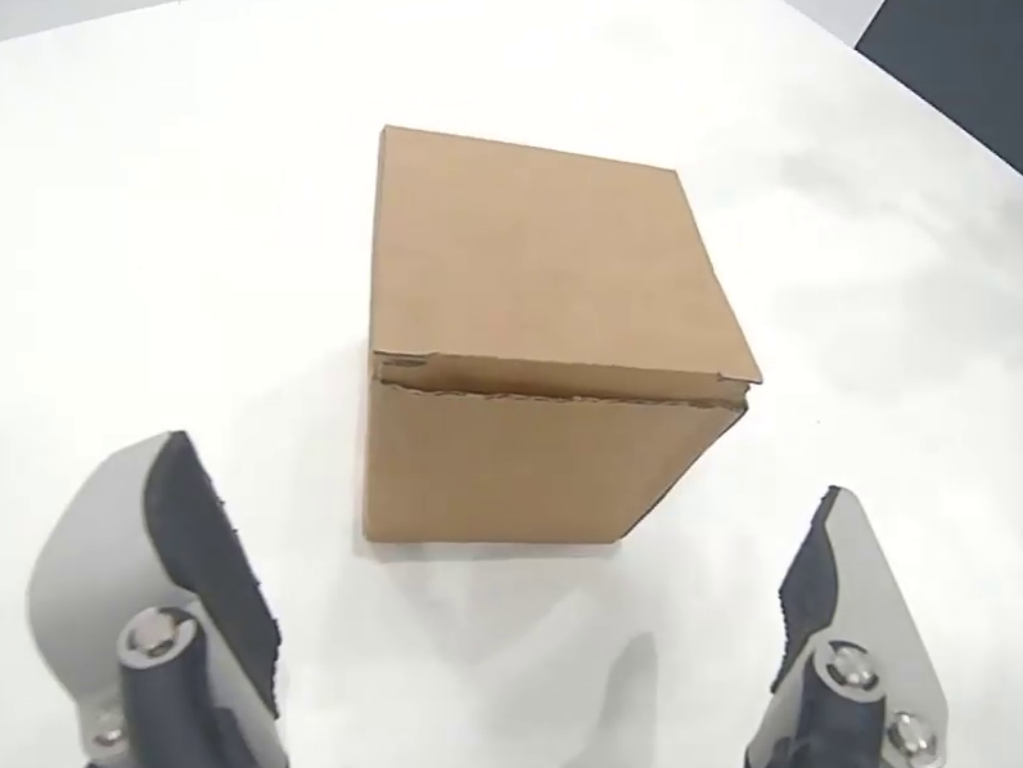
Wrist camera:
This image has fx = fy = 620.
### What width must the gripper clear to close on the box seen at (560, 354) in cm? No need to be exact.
about 8 cm

